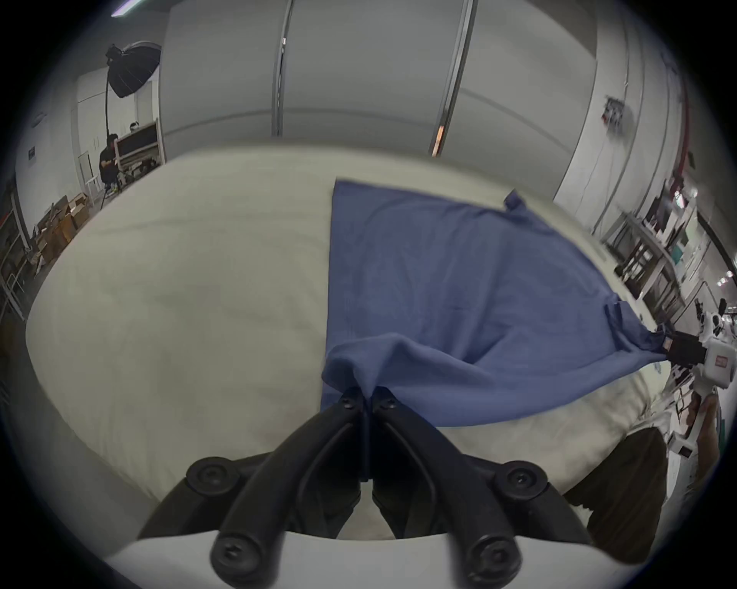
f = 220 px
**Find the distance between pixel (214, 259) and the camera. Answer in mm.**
About 210 mm

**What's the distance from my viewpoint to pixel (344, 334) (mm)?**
About 179 mm

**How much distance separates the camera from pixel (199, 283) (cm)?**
About 18.4 cm

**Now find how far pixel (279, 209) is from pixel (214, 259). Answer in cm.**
About 12.7 cm

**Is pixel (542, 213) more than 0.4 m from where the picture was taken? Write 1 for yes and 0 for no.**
1

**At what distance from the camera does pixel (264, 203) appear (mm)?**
About 299 mm

